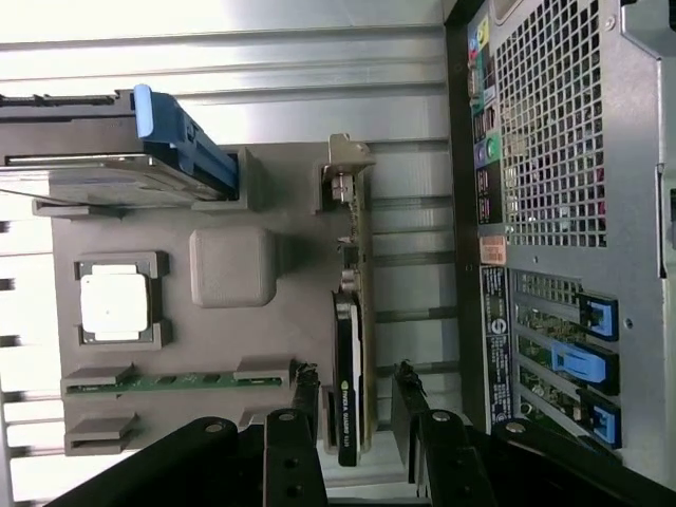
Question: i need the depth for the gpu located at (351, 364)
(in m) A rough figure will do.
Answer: 0.21 m

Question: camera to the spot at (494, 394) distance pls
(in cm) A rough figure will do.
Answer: 28 cm

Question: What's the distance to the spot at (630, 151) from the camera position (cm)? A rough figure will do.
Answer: 14 cm

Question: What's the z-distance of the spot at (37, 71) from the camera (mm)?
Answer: 285 mm

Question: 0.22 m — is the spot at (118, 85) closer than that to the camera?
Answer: no

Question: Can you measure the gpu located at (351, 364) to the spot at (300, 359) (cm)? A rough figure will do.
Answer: 8 cm

